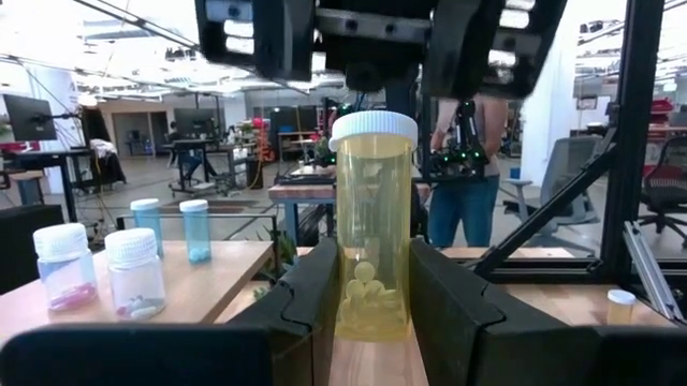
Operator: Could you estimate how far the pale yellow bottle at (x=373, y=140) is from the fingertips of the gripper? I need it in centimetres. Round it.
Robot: 4
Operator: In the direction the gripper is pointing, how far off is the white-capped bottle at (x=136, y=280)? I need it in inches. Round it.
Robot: 5
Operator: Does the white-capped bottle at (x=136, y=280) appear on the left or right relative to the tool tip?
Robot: left
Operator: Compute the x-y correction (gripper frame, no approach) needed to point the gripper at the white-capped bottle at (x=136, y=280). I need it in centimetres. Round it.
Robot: left by 17, then down by 9
